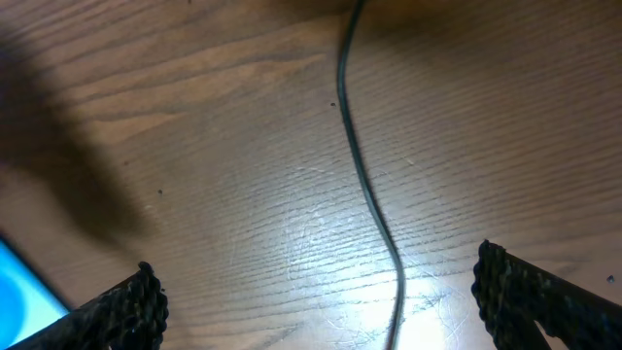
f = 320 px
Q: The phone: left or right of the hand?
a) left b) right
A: a
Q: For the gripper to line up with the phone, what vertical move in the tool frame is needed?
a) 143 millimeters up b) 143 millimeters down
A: b
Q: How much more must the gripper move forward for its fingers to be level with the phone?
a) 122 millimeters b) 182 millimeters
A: a
